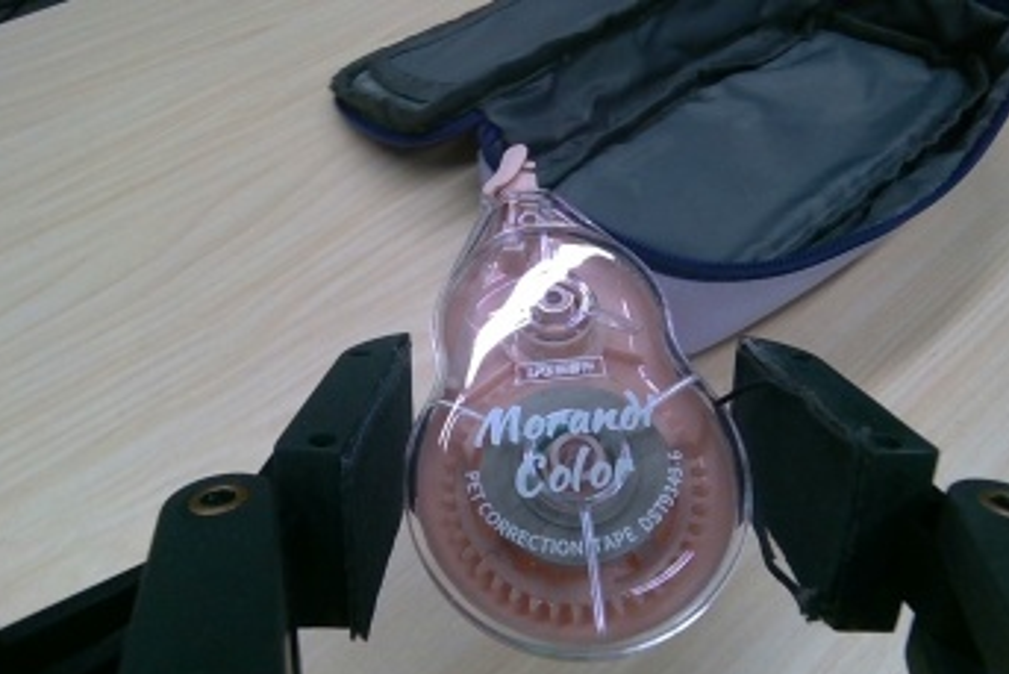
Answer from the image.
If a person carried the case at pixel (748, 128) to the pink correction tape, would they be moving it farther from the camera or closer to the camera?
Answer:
closer
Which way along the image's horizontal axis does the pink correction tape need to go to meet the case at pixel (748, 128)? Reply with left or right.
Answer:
right
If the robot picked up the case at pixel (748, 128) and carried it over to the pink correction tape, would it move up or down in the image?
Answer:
down
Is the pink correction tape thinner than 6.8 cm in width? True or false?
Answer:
true
